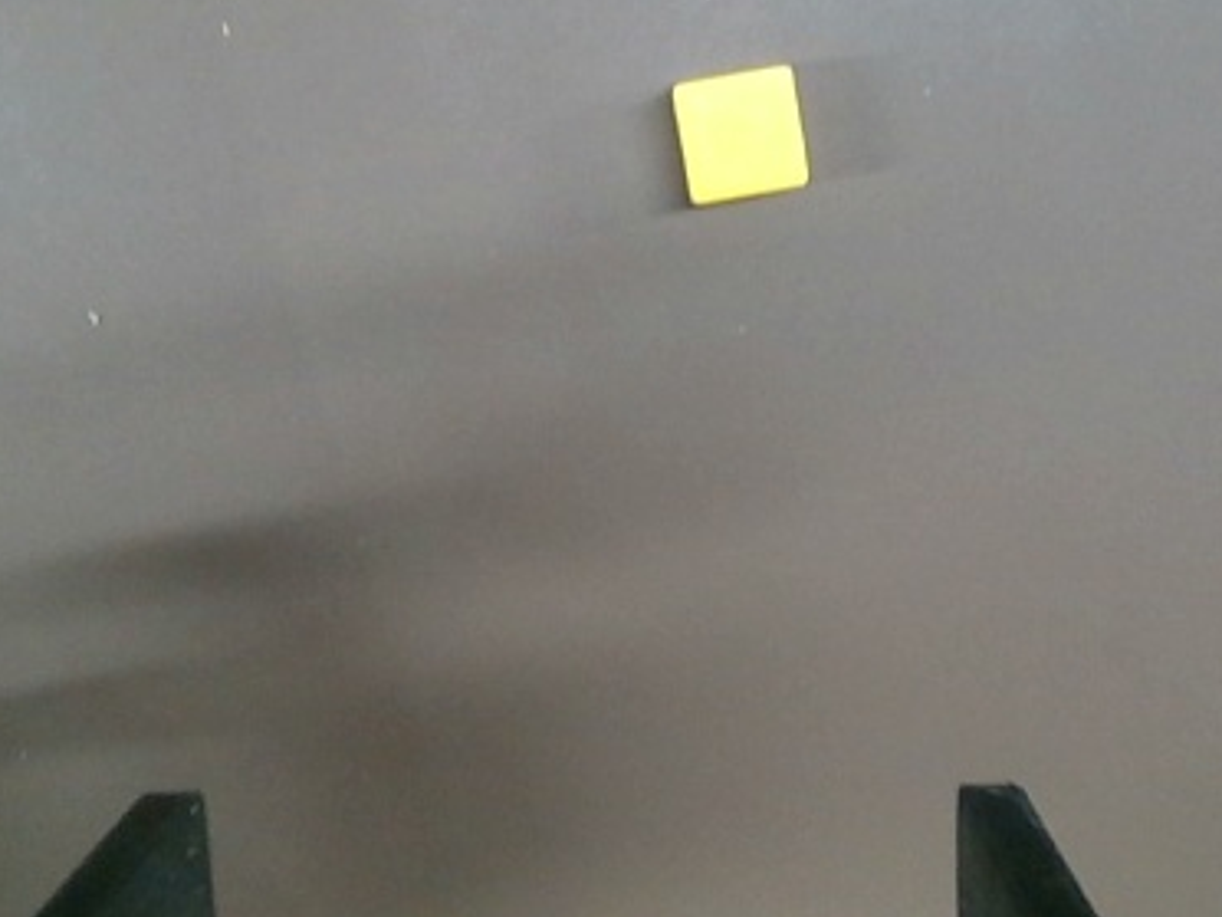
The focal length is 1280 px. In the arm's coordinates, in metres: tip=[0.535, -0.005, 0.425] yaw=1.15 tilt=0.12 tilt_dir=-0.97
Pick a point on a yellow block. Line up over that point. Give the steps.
Yellow block: pixel (737, 119)
Where the gripper would land: (692, 277)
Error right in the image: about 0.021 m
Error up in the image: about 0.072 m
Image right, in the arm's axes = (cos(yaw), sin(yaw)) = (cos(1.15), sin(1.15)) = (0.408, 0.913)
Image up, in the arm's axes = (-sin(yaw), cos(yaw)) = (-0.913, 0.408)
Move = error right * image right + error up * image up = 0.021 * (0.408, 0.913) + 0.072 * (-0.913, 0.408) = (-0.057, 0.049) m
New position = tip + move = (0.535, -0.005) + (-0.057, 0.049) = (0.478, 0.044) m
Length of the move = sqrt((-0.057)^2 + 0.049^2) = 0.075 m
Lined up before the move (within 0.02 m)? 0.075 >= 0.02, so no
